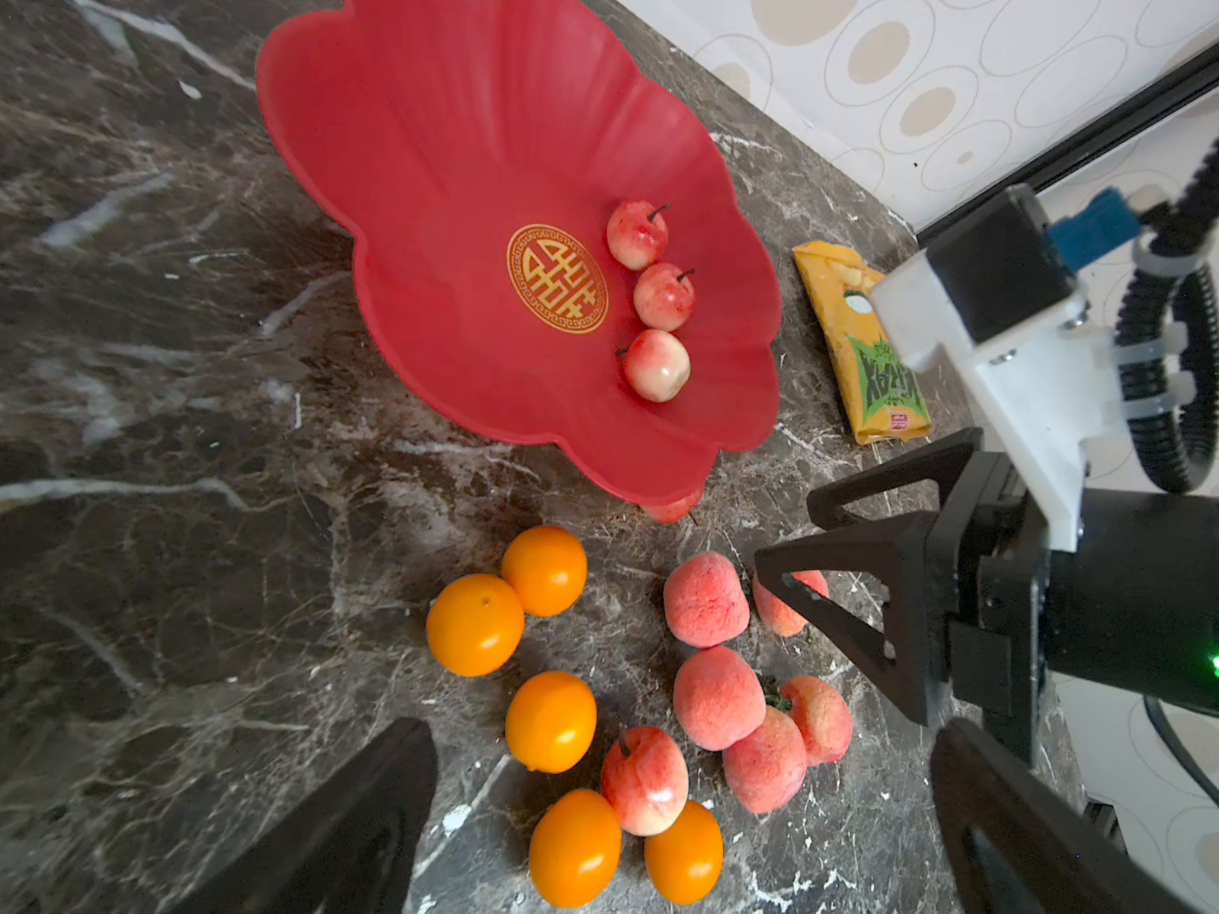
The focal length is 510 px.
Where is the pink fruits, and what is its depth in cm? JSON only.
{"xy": [718, 697], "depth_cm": 22.6}
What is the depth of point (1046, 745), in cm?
53.5
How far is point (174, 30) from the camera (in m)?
0.19
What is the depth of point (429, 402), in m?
0.16
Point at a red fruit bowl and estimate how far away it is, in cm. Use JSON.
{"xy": [431, 157], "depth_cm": 23.8}
